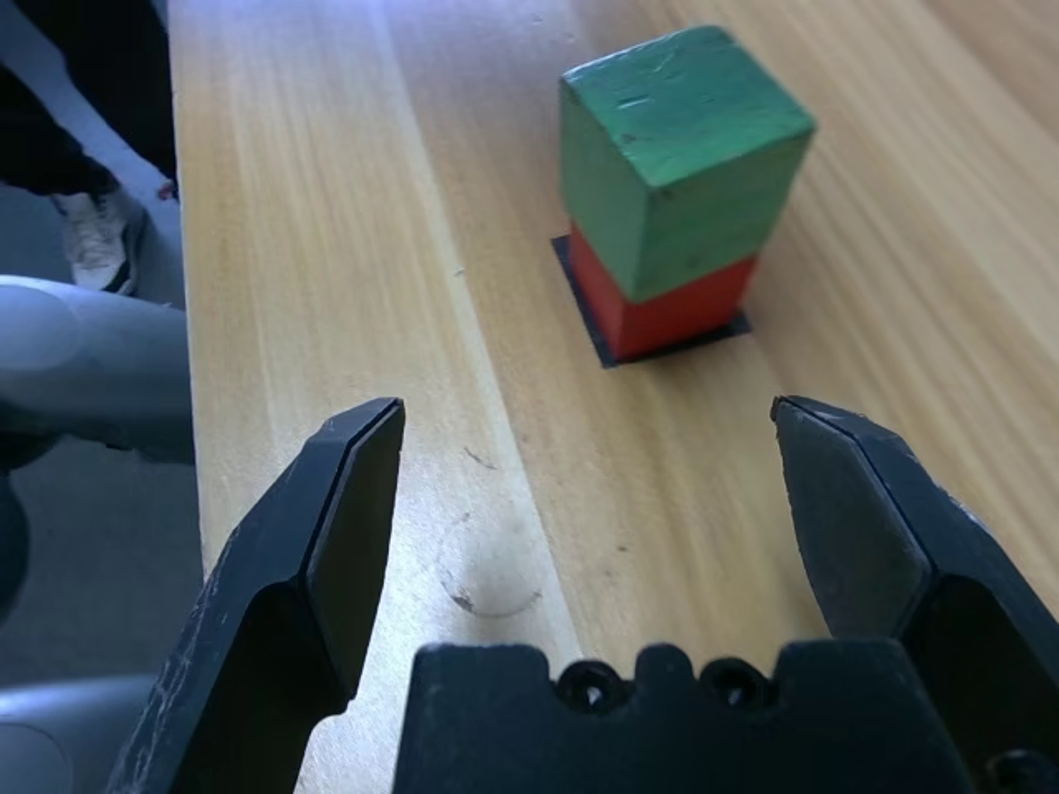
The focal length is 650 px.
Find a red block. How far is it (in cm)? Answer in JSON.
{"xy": [634, 330], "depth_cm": 18.6}
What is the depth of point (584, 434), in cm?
18.8
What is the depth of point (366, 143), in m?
0.25
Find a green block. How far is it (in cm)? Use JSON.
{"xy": [685, 141], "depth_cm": 13.8}
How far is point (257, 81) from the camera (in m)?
0.26
